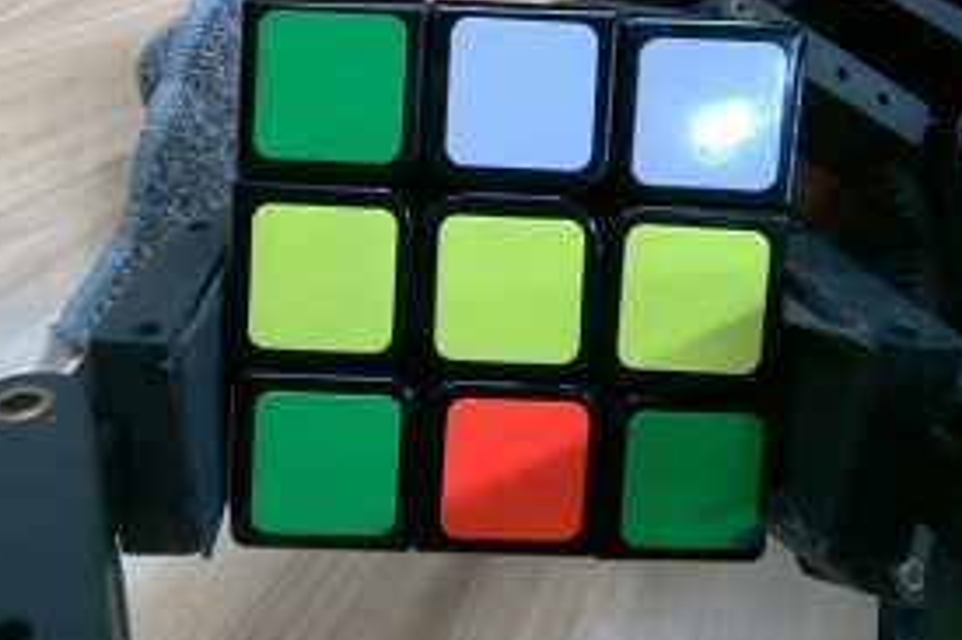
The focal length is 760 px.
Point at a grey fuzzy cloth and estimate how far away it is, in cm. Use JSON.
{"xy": [180, 180], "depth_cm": 19.9}
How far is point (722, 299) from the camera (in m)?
0.081
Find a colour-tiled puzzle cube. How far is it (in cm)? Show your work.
Location: (512, 201)
Edges: (500, 550), (521, 4)
Span in the image = sqrt((521 - 500)^2 + (550 - 4)^2) = 546 px
Physical span: about 6.1 cm
Distance = focal length * physical span / span in the image = 760 * 6.1 / 546 = 8.5 cm
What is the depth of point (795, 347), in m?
0.079
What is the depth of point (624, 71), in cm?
8.0
